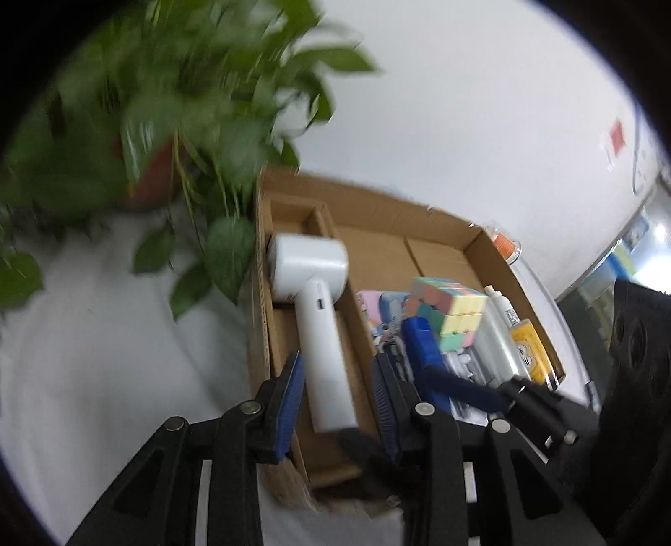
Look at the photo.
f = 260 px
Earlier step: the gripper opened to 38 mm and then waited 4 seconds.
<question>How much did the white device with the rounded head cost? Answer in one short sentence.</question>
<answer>I can't tell its price from the photo.</answer>
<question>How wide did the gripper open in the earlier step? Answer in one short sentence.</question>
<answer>The gripper opened to 38 mm.</answer>
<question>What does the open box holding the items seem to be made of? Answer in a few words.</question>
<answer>Brown cardboard</answer>
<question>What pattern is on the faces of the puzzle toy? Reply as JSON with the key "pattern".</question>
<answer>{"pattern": "grid of coloured squares"}</answer>
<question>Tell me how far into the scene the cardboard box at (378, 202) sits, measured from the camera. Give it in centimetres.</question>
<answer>About 36.4 cm.</answer>
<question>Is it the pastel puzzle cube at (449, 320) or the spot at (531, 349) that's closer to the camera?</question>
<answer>The pastel puzzle cube.</answer>
